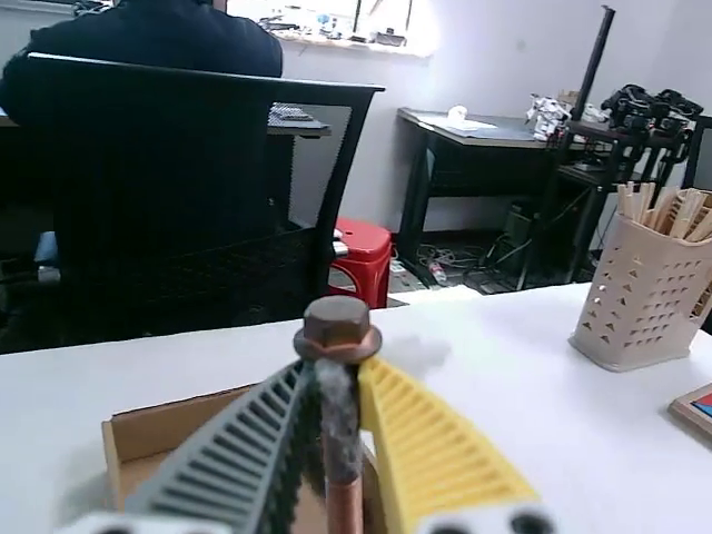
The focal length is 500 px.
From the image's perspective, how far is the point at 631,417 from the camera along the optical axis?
473mm

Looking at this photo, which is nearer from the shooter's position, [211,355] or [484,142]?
[211,355]

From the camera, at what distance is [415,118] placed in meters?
2.022

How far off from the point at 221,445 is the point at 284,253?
0.807 m

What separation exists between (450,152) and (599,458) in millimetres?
1750

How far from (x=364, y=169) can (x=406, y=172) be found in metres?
0.204

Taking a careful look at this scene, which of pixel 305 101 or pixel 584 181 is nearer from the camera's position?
pixel 305 101

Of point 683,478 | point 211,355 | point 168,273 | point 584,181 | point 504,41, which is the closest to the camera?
point 683,478

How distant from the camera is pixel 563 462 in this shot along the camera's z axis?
41.5 centimetres

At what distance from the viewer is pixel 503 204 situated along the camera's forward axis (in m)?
2.472

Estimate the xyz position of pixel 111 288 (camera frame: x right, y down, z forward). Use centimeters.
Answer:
(-38.6, 3.5, 79.1)

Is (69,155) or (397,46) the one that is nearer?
(69,155)

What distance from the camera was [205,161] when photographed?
72.3cm

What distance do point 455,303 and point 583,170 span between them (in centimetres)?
141.0

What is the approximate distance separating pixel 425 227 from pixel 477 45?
815 millimetres

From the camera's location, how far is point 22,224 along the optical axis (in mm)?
1657

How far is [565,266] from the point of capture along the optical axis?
2.152 m

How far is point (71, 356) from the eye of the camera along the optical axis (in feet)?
1.560

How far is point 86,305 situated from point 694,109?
5.953 feet

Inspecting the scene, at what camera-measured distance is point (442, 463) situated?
9.0cm

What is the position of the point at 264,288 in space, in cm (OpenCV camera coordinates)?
(-16.9, 4.0, 90.8)

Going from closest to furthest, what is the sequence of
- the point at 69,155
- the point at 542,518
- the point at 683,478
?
the point at 542,518, the point at 683,478, the point at 69,155

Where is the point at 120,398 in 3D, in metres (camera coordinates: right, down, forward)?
(-0.203, 0.113, 0.431)
